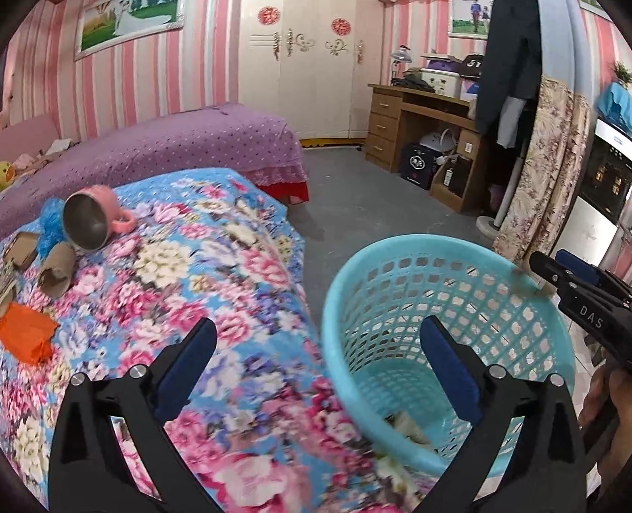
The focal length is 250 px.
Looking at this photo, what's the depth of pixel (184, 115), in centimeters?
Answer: 138.9 centimeters from the camera.
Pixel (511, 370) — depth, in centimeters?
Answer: Roughly 20.3 centimeters from the viewpoint.
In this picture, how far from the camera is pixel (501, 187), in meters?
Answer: 1.262 meters or so.
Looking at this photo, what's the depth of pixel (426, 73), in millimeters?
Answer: I'd say 1514 millimeters.
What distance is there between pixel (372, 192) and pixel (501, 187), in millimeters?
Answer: About 902 millimeters apart.
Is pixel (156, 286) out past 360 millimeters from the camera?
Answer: no
